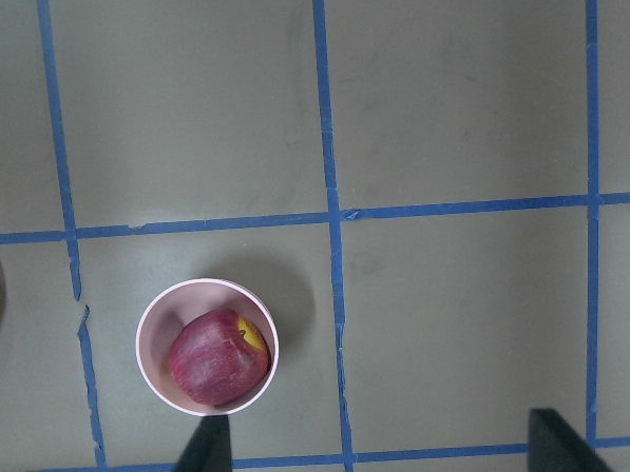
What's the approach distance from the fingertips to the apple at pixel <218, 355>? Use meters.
About 0.230 meters along the axis.
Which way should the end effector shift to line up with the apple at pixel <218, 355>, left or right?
My answer: left.
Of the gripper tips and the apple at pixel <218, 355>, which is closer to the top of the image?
The apple at pixel <218, 355> is closer to the top edge than the gripper tips.
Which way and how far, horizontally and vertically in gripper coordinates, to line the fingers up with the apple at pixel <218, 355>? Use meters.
It's 0.112 meters left and 0.054 meters down.
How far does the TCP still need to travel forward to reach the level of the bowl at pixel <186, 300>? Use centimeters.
Looks like 28.8 centimeters.
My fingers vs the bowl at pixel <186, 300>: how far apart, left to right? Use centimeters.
Estimate: 15.6 centimeters left.
